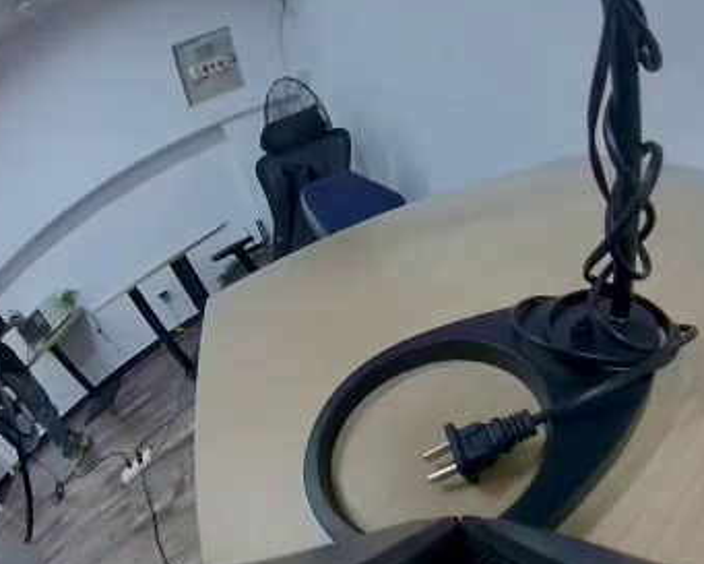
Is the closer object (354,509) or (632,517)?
(632,517)

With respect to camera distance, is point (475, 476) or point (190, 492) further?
point (190, 492)

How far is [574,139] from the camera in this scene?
30.53 inches

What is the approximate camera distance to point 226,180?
9.198ft

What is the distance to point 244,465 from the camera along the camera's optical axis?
0.624ft

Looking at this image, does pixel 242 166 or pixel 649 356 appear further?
pixel 242 166

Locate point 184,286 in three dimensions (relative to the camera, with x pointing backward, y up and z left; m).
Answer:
(-1.995, 0.011, 1.024)

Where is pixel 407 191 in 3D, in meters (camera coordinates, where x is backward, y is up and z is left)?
(-1.890, 0.543, -0.306)

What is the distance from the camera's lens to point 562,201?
16.47 inches

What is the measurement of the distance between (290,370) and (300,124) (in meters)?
1.558

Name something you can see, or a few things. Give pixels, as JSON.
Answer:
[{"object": "black cord", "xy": [593, 114]}]

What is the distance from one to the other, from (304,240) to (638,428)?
1440mm

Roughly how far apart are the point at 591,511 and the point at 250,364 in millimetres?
297

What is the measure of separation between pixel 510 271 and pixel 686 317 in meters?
0.161

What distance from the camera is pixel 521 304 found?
0.586 ft

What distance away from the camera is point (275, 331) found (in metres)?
0.344

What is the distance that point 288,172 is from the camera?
1.505 metres

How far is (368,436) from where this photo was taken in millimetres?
166
